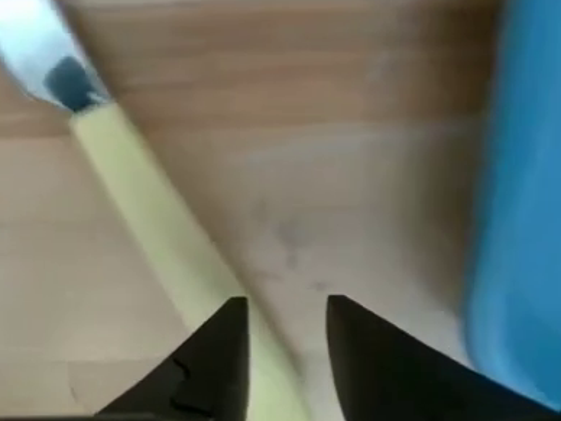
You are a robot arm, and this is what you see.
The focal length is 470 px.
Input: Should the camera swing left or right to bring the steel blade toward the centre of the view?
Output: left
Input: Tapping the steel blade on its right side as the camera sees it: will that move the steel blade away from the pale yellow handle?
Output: yes
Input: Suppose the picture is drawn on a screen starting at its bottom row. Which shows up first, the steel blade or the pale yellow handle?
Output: the pale yellow handle
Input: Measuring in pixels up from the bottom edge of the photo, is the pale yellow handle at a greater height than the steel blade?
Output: no
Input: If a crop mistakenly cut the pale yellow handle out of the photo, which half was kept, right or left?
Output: right
